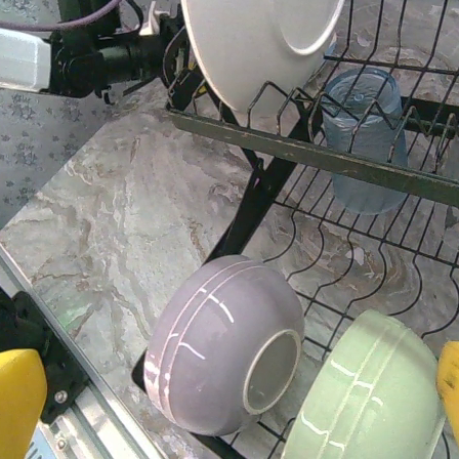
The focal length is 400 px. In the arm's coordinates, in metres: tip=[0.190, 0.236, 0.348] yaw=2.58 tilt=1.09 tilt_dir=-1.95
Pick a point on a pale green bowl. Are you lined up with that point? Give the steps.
Pale green bowl: at (368, 399)
Going straight down, the gripper lands at: (341, 437)
Offset right in the image ≈ 0.018 m
Offset up in the image ≈ 0.018 m
Image right, in the arm's axes = (cos(yaw), sin(yaw)) = (cos(2.58), sin(2.58)) = (-0.846, 0.533)
Image up, in the arm's axes = (-sin(yaw), cos(yaw)) = (-0.533, -0.846)
Move = offset right · image right + offset up · image up = 0.018 · (-0.846, 0.533) + 0.018 · (-0.533, -0.846) = (-0.025, -0.006) m
New position = tip + move = (0.190, 0.236) + (-0.025, -0.006) = (0.165, 0.230) m
Length of the move = √((-0.025)² + (-0.006)²) = 0.026 m
Lined up (within 0.02 m)? 0.026 ≥ 0.02, so no
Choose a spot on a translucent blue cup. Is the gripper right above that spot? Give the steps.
Translucent blue cup: at (365, 136)
Going straight down, the gripper lands at: (341, 437)
Offset right in the image ≈ 0.056 m
Offset up in the image ≈ 0.225 m
Image right, in the arm's axes = (cos(yaw), sin(yaw)) = (cos(2.58), sin(2.58)) = (-0.846, 0.533)
Image up, in the arm's axes = (-sin(yaw), cos(yaw)) = (-0.533, -0.846)
Move = offset right · image right + offset up · image up = 0.056 · (-0.846, 0.533) + 0.225 · (-0.533, -0.846) = (-0.167, -0.161) m
New position = tip + move = (0.190, 0.236) + (-0.167, -0.161) = (0.023, 0.075) m
Length of the move = √((-0.167)² + (-0.161)²) = 0.232 m
Lined up (within 0.02 m)? 0.232 ≥ 0.02, so no
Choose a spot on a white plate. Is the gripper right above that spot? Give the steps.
White plate: at (260, 29)
Going straight down, the gripper lands at: (341, 437)
Offset right in the image ≈ 0.006 m (measured in the arm's xy plane; from this camera angle, the point appears left of the landing spot)
Offset up in the image ≈ 0.188 m
Image right, in the arm's axes = (cos(yaw), sin(yaw)) = (cos(2.58), sin(2.58)) = (-0.846, 0.533)
Image up, in the arm's axes = (-sin(yaw), cos(yaw)) = (-0.533, -0.846)
Move = offset right · image right + offset up · image up = 0.006 · (-0.846, 0.533) + 0.188 · (-0.533, -0.846) = (-0.105, -0.156) m
New position = tip + move = (0.190, 0.236) + (-0.105, -0.156) = (0.085, 0.080) m
Length of the move = √((-0.105)² + (-0.156)²) = 0.188 m
Lined up (within 0.02 m)? 0.188 ≥ 0.02, so no
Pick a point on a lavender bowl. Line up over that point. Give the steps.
Lavender bowl: at (215, 357)
Going straight down, the gripper lands at: (341, 437)
Offset right in the image ≈ -0.081 m
Offset up in the image ≈ 0.056 m
Image right, in the arm's axes = (cos(yaw), sin(yaw)) = (cos(2.58), sin(2.58)) = (-0.846, 0.533)
Image up, in the arm's axes = (-sin(yaw), cos(yaw)) = (-0.533, -0.846)
Move = offset right · image right + offset up · image up = -0.081 · (-0.846, 0.533) + 0.056 · (-0.533, -0.846) = (0.039, -0.091) m
New position = tip + move = (0.190, 0.236) + (0.039, -0.091) = (0.229, 0.145) m
Length of the move = √(0.039² + (-0.091)²) = 0.099 m
Lined up before the move (within 0.02 m)? 0.099 ≥ 0.02, so no
